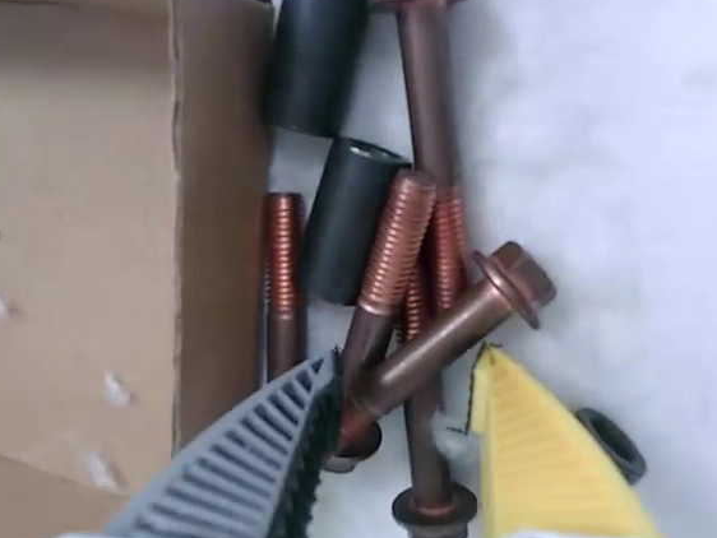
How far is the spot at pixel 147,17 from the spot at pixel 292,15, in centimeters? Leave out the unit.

4.4

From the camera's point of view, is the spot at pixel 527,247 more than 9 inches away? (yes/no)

No

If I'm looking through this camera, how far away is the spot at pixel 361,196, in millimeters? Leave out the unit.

129

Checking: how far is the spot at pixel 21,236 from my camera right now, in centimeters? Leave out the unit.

17.6

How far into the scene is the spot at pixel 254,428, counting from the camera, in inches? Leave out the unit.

4.0

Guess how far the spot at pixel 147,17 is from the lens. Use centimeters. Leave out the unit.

14.6

